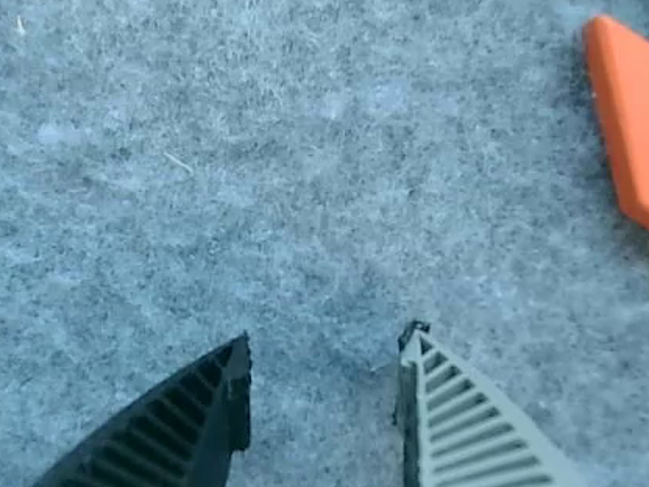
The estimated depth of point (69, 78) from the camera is 13.4cm.
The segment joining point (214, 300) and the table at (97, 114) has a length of 4.2cm.
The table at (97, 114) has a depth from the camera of 13.3cm.
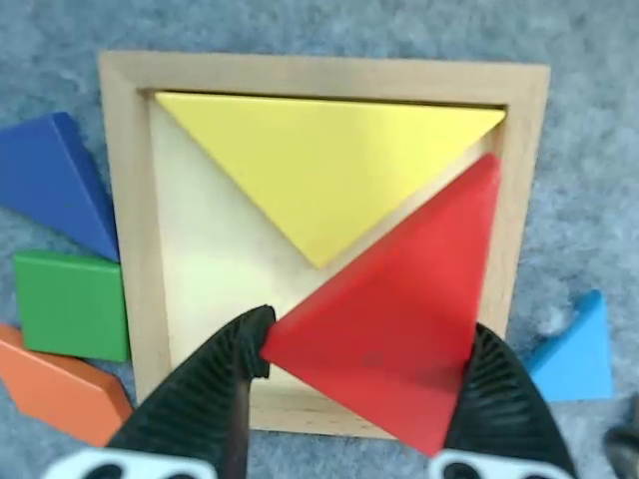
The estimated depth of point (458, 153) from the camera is 12.7cm.
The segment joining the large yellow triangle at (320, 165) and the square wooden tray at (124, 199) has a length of 6.2cm.
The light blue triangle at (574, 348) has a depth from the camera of 14.1cm.
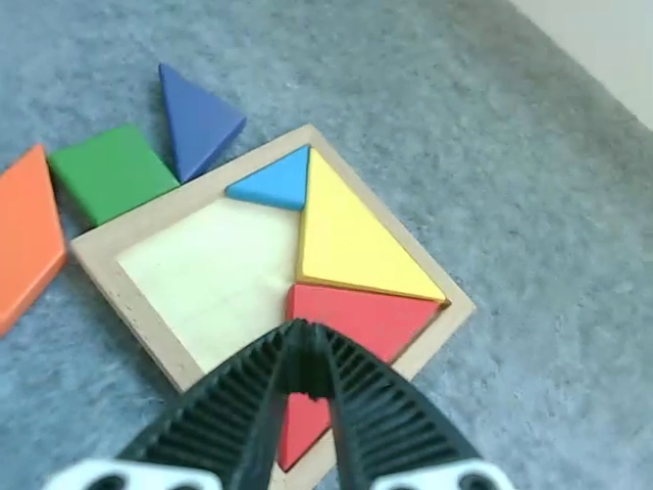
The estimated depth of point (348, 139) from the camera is 24.3cm.
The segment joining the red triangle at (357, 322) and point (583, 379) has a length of 12.6cm.
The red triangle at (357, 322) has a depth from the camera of 18.8cm.
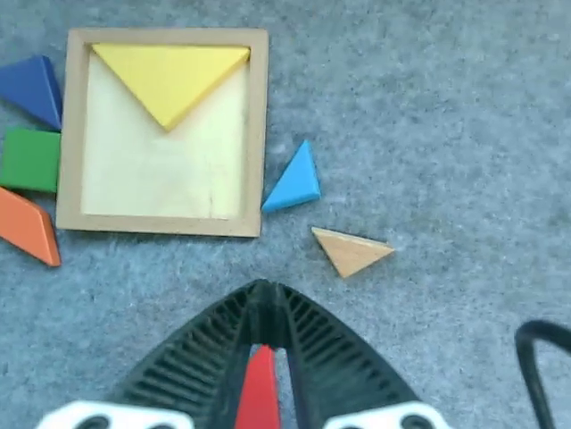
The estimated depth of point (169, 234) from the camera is 23.8cm.
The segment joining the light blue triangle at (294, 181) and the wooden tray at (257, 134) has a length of 3.5cm.
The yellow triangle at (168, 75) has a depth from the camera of 23.5cm.
